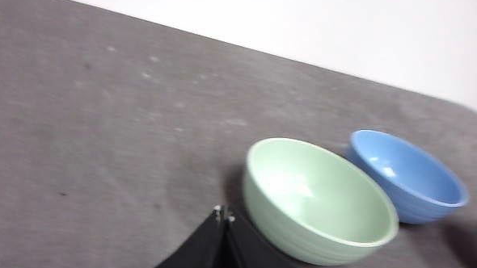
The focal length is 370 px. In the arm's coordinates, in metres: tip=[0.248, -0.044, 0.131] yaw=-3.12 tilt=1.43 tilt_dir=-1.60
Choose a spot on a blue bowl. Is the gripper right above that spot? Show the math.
Blue bowl: pixel (409, 174)
Where the gripper would land: below the picture
Gap right in the picture ≈ 0.283 m
Gap up in the picture ≈ 0.294 m
Picture right, in the arm's axes = (cos(yaw), sin(yaw)) = (cos(-3.12), sin(-3.12)) = (-1.000, -0.022)
Picture up, in the arm's axes = (-sin(yaw), cos(yaw)) = (0.022, -1.000)
Move = gap right × picture right + gap up × picture up = 0.283 × (-1.000, -0.022) + 0.294 × (0.022, -1.000) = (-0.277, -0.300) m
New position = tip + move = (0.248, -0.044) + (-0.277, -0.300) = (-0.029, -0.344) m
Length of the move = √((-0.277)² + (-0.300)²) = 0.408 m
Lined up (within 0.02 m)? 0.408 ≥ 0.02, so no
